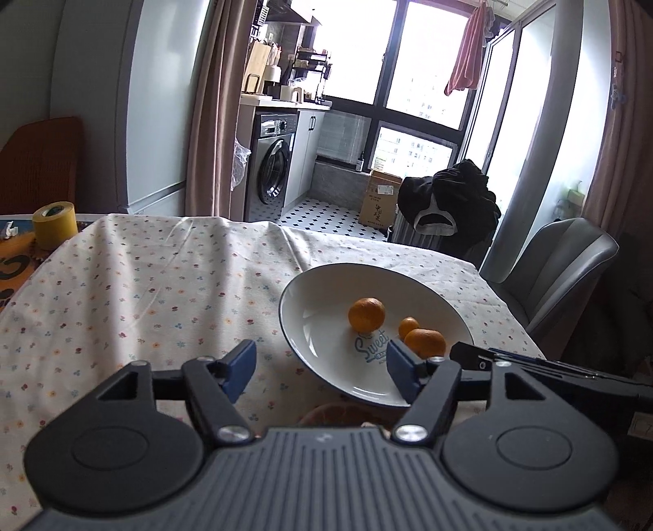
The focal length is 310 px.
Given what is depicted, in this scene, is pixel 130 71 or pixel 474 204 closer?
pixel 130 71

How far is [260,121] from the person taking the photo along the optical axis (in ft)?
4.737

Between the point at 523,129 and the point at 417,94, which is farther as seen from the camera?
the point at 417,94

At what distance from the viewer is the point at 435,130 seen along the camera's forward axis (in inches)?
92.47

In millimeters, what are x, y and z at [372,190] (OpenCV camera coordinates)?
(406, -660, 2381)

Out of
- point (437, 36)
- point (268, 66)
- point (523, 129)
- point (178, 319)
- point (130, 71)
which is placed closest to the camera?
point (178, 319)

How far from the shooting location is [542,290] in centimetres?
92.9

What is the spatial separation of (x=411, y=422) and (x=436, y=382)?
24 mm

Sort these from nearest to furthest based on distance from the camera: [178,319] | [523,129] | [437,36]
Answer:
1. [178,319]
2. [523,129]
3. [437,36]

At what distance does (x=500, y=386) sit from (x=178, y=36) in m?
1.136

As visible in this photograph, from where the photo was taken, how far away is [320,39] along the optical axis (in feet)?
7.303

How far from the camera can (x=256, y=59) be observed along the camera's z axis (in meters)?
1.302

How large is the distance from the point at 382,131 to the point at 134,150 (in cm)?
232.3

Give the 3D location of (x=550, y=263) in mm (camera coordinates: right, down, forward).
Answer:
(884, -34, 929)

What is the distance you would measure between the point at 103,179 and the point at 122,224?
0.555 m

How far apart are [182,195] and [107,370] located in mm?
1031

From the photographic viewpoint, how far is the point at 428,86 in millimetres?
2174

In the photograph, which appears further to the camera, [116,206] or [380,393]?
[116,206]

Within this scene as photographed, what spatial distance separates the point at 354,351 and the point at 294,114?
1.943 metres

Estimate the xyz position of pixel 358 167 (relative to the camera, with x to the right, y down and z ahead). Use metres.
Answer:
(0.331, -0.958, 2.653)

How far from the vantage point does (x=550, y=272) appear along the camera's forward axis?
3.002 feet

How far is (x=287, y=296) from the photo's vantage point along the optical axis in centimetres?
29.7

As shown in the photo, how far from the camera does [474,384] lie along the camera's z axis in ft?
0.278
